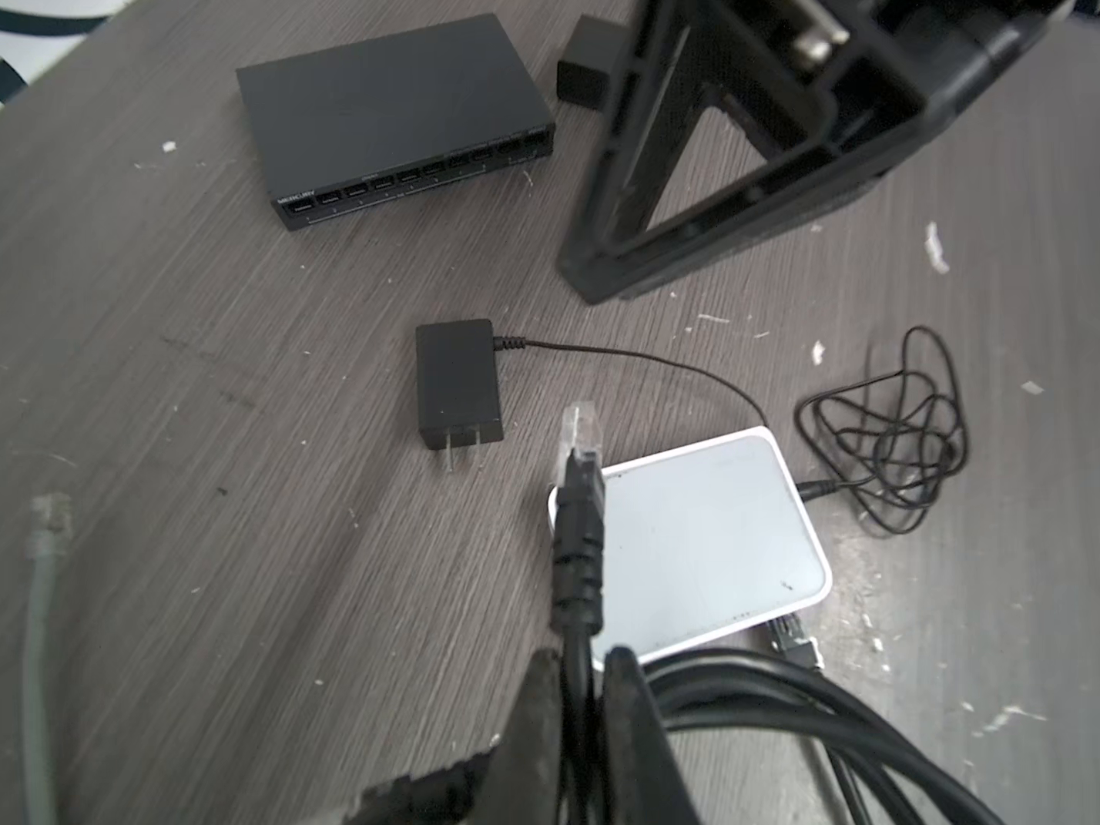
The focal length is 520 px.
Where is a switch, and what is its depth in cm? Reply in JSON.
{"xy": [382, 105], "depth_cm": 29.6}
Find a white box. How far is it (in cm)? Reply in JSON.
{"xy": [702, 536], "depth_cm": 21.0}
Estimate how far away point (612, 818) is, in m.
0.065
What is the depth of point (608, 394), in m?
0.258
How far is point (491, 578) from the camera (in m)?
0.218
